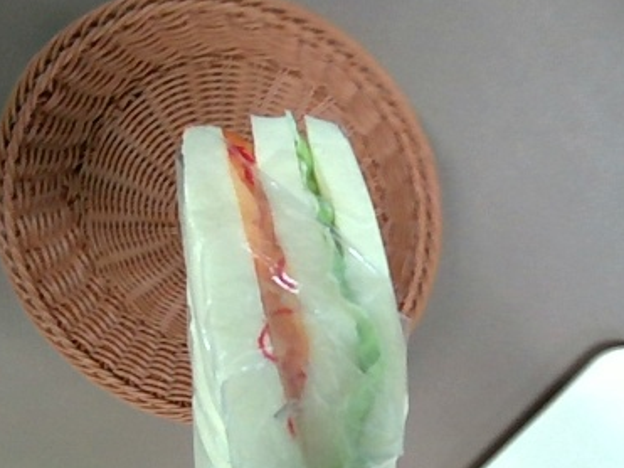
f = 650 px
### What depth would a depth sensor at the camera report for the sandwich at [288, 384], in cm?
approximately 13.4 centimetres

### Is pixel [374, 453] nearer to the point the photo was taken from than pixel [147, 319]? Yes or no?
yes

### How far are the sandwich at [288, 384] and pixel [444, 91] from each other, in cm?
approximately 35.5 centimetres

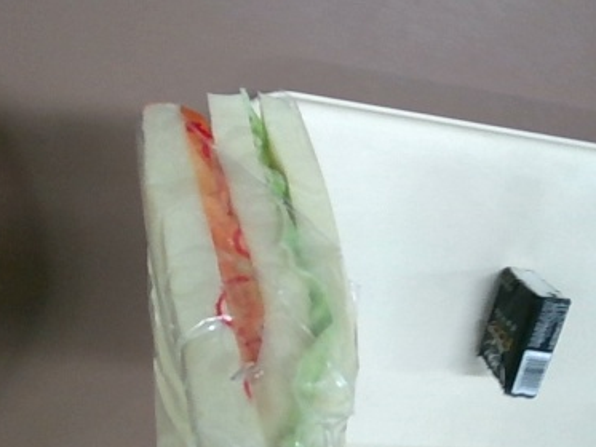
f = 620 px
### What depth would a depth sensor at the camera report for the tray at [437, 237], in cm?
approximately 41.6 centimetres

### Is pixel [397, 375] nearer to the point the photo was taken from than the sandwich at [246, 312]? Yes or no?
no

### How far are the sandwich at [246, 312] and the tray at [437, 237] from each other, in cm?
approximately 29.3 centimetres

